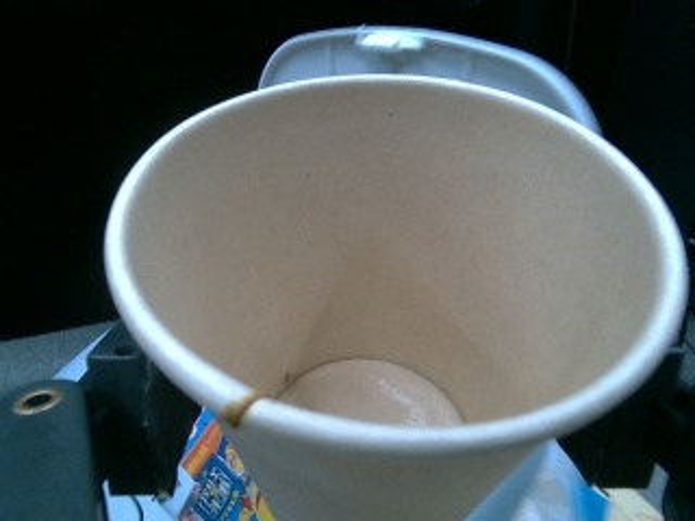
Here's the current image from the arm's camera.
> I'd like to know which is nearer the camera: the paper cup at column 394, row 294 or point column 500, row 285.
point column 500, row 285
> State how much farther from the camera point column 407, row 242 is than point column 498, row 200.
approx. 3 centimetres
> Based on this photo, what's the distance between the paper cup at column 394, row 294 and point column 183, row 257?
approx. 8 centimetres
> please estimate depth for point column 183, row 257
approx. 8 centimetres
